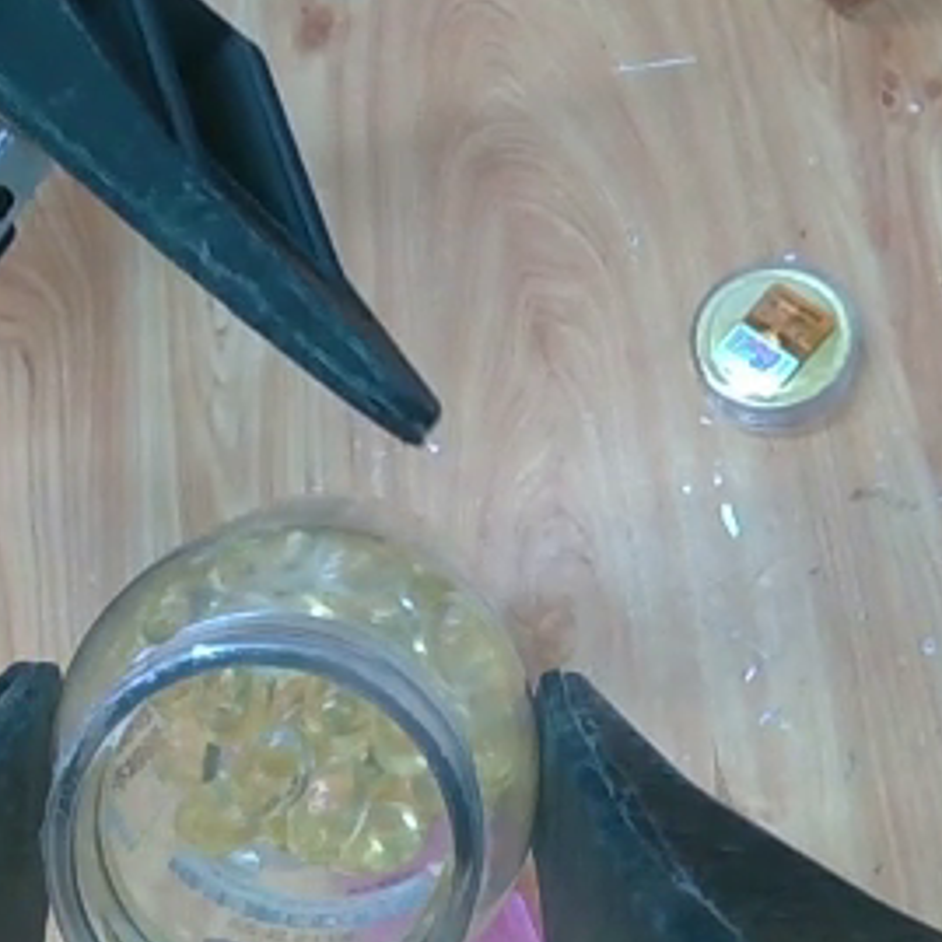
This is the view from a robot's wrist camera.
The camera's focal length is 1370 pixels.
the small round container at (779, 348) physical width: 38 mm
